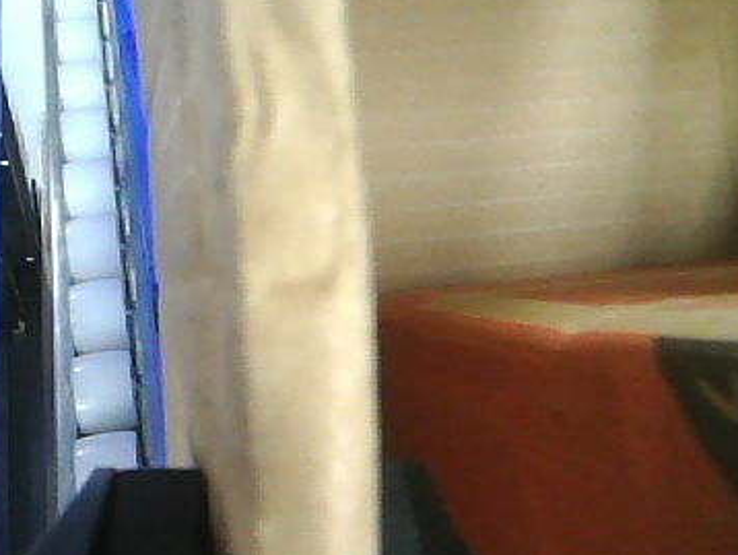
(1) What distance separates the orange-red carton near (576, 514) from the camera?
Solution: About 6.1in
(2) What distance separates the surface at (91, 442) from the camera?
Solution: About 16.1in
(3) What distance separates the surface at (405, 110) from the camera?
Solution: About 10.9in
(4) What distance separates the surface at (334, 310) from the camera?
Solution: About 3.3in
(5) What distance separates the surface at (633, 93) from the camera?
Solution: About 11.4in
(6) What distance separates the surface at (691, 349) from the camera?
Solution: About 4.8in
